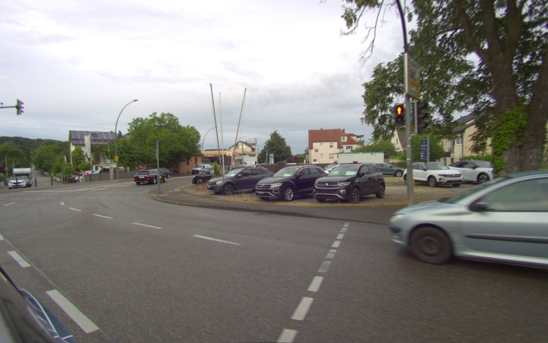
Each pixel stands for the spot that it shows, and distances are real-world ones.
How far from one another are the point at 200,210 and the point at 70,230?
15.5ft

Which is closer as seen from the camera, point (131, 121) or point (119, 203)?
point (119, 203)

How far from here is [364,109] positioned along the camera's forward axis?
12384mm

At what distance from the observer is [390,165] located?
1206 inches

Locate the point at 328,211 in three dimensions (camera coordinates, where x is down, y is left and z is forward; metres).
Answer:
(1.31, -1.91, 9.35)

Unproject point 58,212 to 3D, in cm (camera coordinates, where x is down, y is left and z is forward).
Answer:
(163, 842, 1134)

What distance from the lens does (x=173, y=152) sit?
150 feet

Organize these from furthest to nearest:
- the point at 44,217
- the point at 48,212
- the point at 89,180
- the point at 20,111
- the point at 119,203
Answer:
the point at 89,180, the point at 20,111, the point at 119,203, the point at 48,212, the point at 44,217

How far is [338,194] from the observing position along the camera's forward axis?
10.8 meters

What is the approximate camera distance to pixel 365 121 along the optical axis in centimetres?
1280

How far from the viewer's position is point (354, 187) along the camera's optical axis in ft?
36.1

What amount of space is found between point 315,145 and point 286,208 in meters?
69.1

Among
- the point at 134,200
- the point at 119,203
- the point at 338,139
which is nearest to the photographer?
the point at 119,203

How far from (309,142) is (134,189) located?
60.0 meters

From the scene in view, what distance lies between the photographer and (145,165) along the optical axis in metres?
46.5

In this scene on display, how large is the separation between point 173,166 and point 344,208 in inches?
1807

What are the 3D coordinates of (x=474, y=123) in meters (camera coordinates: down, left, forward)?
(-1.80, -8.02, 11.14)

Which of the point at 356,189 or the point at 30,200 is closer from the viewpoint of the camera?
the point at 356,189

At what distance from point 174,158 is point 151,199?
3384 centimetres

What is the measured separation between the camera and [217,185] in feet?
51.8

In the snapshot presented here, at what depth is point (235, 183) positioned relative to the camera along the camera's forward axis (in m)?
16.2

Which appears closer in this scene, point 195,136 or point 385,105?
point 385,105

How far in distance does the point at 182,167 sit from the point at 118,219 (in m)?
46.8
